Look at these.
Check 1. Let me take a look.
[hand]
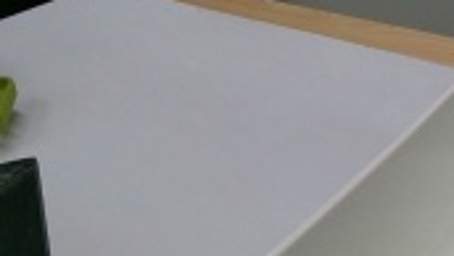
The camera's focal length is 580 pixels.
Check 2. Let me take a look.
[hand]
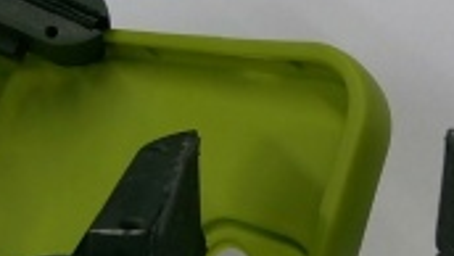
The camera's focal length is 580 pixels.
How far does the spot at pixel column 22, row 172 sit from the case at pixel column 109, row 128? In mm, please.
38 mm
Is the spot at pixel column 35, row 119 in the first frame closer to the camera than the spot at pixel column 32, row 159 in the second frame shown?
nope
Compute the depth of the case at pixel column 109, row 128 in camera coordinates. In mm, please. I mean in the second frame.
154 mm
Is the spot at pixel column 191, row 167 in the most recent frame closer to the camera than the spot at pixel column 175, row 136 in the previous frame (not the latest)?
yep
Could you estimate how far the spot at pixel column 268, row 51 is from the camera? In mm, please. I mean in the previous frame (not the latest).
514 mm
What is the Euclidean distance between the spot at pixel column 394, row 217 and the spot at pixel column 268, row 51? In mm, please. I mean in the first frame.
315 mm
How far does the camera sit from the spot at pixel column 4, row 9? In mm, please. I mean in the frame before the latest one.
1336 mm
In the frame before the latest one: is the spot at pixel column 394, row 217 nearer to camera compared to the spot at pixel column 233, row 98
yep
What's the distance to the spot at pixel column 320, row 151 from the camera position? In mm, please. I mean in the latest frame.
108 mm
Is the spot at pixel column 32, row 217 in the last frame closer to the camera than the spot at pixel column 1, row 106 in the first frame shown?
yep
